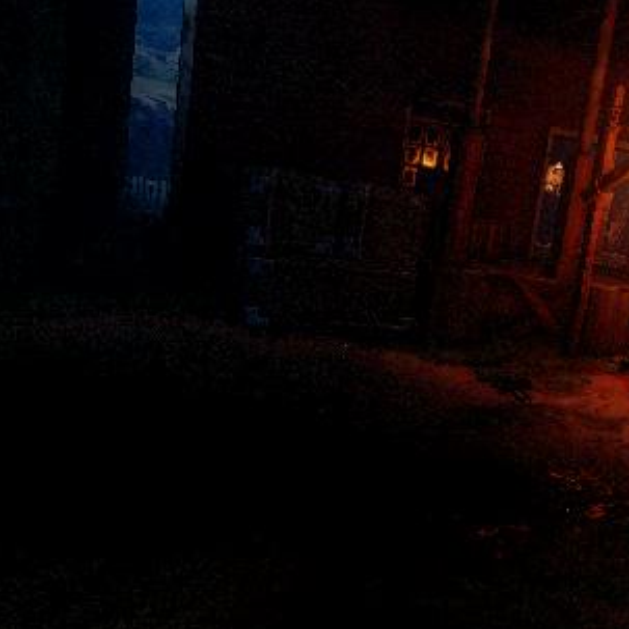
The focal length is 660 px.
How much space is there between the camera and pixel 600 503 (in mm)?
4024

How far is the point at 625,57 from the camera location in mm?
10444

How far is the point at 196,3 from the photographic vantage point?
31.9ft

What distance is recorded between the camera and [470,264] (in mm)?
8724

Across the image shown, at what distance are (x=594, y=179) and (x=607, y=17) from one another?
224 cm

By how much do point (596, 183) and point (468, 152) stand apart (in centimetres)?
160

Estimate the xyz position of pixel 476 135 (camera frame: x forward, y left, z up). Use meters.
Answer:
(7.85, -1.98, 2.17)

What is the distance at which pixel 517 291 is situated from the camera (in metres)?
8.34

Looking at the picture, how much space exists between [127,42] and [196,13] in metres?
8.68

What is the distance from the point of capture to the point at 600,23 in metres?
7.95

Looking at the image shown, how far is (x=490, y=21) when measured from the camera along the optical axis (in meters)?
7.69

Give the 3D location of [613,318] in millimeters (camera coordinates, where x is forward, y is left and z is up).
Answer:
(8548, -4124, -52)

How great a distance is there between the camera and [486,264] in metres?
9.07

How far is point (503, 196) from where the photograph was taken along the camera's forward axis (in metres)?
11.0

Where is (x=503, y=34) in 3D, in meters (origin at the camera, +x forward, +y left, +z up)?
(10.45, -3.09, 4.55)
